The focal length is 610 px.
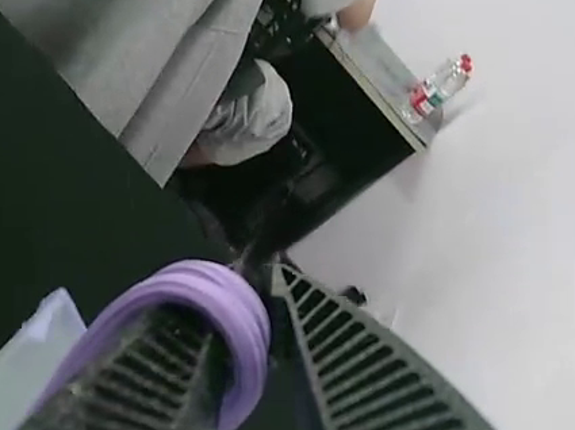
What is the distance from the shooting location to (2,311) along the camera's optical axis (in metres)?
0.389

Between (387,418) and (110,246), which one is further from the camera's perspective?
(110,246)

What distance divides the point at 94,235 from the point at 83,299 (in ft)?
0.202

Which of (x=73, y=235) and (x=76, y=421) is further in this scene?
(x=73, y=235)

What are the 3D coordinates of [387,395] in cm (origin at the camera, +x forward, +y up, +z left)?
(9.2, -2.7, -1.5)

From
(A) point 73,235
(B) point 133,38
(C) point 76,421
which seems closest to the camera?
(C) point 76,421

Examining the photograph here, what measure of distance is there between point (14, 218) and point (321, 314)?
0.382 metres

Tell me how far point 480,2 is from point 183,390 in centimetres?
170.2

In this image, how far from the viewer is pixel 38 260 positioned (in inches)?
16.93

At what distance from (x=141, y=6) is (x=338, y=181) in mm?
978

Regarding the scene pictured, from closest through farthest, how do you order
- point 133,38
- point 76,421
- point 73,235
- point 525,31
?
point 76,421
point 73,235
point 133,38
point 525,31

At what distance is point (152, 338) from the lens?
0.341 feet

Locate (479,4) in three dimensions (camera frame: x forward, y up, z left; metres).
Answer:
(1.599, 0.565, -0.516)

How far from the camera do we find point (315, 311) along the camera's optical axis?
4.33 inches

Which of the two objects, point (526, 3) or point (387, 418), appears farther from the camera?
point (526, 3)

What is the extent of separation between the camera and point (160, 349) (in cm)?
10.2

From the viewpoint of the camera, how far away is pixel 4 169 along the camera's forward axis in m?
0.456

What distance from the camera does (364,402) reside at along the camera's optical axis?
91 mm

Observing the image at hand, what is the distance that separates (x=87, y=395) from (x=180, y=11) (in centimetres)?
60.3

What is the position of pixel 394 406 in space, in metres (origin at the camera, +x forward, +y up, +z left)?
(0.090, -0.028, -0.015)

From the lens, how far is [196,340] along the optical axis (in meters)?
0.107

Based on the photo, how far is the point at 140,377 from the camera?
96 millimetres

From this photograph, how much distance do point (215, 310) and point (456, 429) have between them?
44 mm
